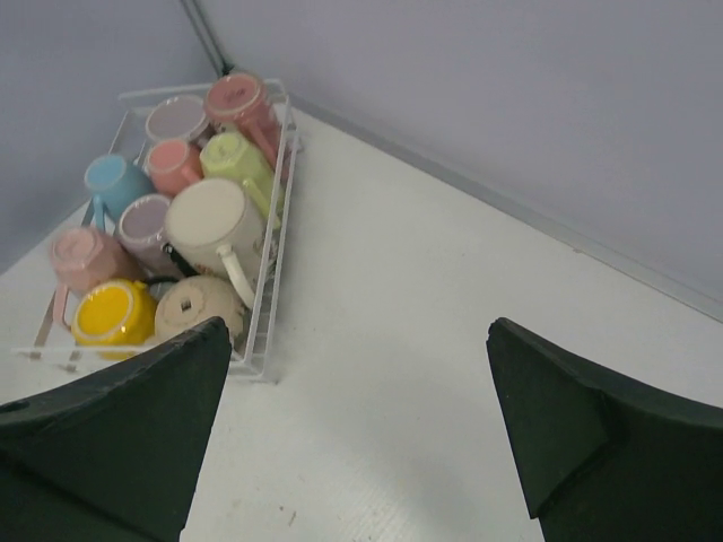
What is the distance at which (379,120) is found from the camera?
70.4 cm

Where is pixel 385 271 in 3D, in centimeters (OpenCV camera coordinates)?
(3.1, -0.4, 60.1)

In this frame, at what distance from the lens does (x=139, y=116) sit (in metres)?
0.820

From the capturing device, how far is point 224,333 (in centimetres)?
14.3

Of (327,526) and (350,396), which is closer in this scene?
(327,526)

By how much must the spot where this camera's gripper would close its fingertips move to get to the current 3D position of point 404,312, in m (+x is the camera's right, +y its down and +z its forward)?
(0.055, 0.031, 0.419)

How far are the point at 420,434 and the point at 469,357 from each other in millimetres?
107

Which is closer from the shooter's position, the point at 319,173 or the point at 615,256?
the point at 615,256

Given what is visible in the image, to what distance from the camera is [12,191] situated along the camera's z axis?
2.389 feet

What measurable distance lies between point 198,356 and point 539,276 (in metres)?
0.522

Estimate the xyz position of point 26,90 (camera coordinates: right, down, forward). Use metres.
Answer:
(-0.521, -0.284, 0.673)

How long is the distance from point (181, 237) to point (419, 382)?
319 mm

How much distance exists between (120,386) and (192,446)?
38 millimetres

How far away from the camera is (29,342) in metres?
0.629

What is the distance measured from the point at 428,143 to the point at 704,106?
1.158 feet

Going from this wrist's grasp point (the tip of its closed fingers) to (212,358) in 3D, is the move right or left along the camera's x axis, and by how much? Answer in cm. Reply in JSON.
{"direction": "left", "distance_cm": 4.4}

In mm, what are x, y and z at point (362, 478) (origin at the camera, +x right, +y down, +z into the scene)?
(-1, 225, 482)

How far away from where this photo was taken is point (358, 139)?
729 millimetres

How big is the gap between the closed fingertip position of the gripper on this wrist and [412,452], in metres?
0.387

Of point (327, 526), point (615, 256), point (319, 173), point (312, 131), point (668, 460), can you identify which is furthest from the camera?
point (312, 131)

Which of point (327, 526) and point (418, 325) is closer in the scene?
point (327, 526)

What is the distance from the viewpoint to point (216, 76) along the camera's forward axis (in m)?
0.915

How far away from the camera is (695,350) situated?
494mm

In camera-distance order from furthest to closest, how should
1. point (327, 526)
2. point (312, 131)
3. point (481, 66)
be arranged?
1. point (312, 131)
2. point (481, 66)
3. point (327, 526)

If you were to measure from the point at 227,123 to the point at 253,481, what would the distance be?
0.440 m

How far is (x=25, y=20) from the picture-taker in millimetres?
631

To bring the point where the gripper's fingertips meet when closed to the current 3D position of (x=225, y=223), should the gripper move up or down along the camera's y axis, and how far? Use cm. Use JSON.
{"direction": "up", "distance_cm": 7.4}
